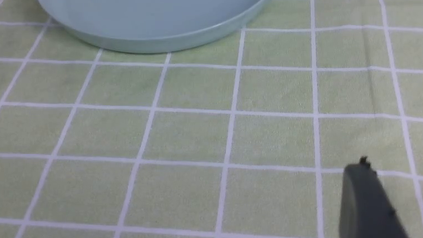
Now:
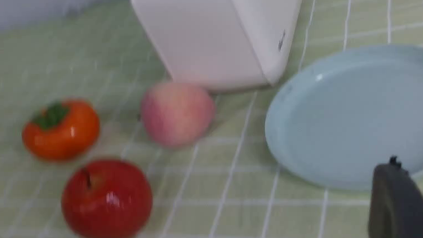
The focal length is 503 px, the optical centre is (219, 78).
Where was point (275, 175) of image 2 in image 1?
[40, 32]
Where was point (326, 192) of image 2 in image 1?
[100, 52]
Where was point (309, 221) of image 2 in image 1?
[70, 82]
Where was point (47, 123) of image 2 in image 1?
out of view
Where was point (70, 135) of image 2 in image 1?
out of view
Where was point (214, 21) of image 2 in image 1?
out of view
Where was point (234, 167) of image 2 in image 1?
out of view
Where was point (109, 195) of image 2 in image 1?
out of view
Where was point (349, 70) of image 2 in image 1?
out of view
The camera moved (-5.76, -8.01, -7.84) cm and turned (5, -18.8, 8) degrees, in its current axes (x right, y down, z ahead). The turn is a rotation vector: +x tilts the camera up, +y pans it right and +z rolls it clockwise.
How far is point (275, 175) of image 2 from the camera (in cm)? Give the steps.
Match in image 1: (40, 32)
Lens distortion: small
Corrected for the turn = (40, 32) rotated by (-5, 18.8, -8) degrees = (211, 90)
Shift in y = 90 − 175 = -85 px
Pixels from centre = 90 − 78 = 12 px
Depth = (focal length × move down − pixels from centre × move ahead) ÷ shift = (503 × (-8.01) − 12 × (-7.84)) ÷ (-85) = (-4029.03 − (-94.08)) ÷ (-85) = -3934.95 ÷ (-85) = 46.3 cm
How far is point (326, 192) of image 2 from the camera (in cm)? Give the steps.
Match in image 1: (100, 52)
Lens distortion: small
Corrected for the turn = (100, 52) rotated by (-5, 18.8, -8) degrees = (268, 101)
Shift in y = 101 − 192 = -91 px
Pixels from centre = 101 − 78 = 23 px
Depth = (focal length × move down − pixels from centre × move ahead) ÷ shift = (503 × (-8.01) − 23 × (-7.84)) ÷ (-91) = (-4029.03 − (-180.32)) ÷ (-91) = -3848.71 ÷ (-91) = 42.3 cm
